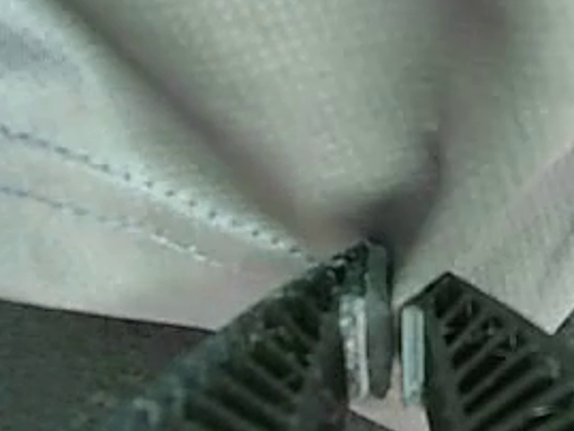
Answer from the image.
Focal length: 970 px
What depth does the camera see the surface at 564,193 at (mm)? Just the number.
133
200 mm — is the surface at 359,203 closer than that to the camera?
Yes
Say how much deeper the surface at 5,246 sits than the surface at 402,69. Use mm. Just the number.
24
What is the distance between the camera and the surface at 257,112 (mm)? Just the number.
133
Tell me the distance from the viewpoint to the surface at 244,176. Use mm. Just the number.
140
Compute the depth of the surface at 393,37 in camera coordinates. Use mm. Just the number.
126
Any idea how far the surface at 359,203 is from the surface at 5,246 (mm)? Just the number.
53
